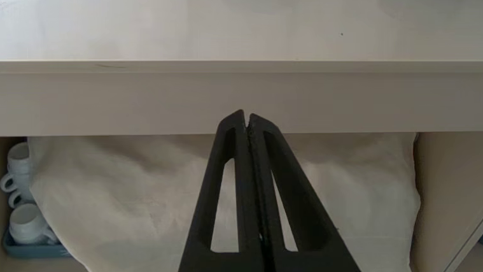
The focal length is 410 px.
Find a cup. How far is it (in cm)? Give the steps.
Pixel: (30, 232)
Opposite edges: (16, 208), (38, 244)
Apparent size = √((38 − 16)² + (244 − 208)²) = 42 px
Real size ≈ 8.0 cm
Distance from the camera = focal length × real size ÷ apparent size = 410 × 8.0 ÷ 42 = 78.1 cm
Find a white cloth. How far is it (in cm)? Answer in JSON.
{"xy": [116, 183], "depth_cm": 72.3}
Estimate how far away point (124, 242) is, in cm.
74.6
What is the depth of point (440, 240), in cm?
72.8
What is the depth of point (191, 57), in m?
0.421
